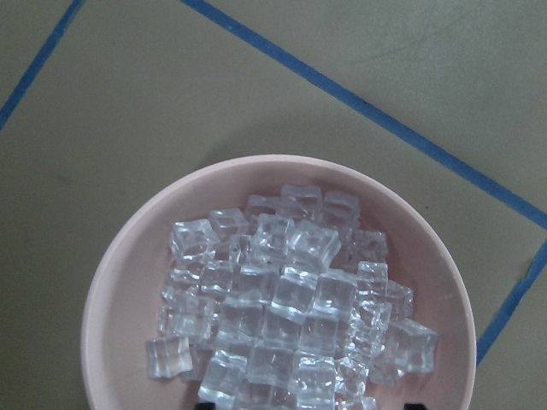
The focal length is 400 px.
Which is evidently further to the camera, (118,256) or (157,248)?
(157,248)

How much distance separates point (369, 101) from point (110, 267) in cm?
21.3

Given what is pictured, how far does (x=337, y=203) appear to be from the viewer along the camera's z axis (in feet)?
0.774

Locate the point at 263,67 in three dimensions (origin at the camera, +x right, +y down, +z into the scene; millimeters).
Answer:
(-8, -105, 303)

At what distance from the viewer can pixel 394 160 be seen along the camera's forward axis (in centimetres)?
29.6

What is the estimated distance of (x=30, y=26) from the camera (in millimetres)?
313

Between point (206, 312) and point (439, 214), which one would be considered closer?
point (206, 312)

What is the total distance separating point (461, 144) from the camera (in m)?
0.294

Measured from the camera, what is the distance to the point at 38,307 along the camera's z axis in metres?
0.308

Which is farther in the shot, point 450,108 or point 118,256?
point 450,108

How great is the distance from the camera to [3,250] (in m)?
0.311

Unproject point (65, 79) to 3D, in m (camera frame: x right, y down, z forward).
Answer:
(-0.165, -0.098, 0.311)

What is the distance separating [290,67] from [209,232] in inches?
5.59

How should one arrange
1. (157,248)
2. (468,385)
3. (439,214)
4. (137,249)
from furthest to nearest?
(439,214)
(157,248)
(137,249)
(468,385)

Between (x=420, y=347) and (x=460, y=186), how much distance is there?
12.7cm

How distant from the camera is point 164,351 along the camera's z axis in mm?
254

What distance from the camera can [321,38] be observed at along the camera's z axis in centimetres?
30.1

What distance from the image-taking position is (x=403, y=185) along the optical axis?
0.296 m

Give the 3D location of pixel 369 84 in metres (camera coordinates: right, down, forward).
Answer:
(0.072, -0.090, 0.298)

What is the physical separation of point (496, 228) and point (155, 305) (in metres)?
0.249

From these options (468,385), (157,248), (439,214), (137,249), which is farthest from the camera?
(439,214)

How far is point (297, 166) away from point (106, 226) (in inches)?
6.96

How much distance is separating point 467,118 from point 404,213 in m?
0.136
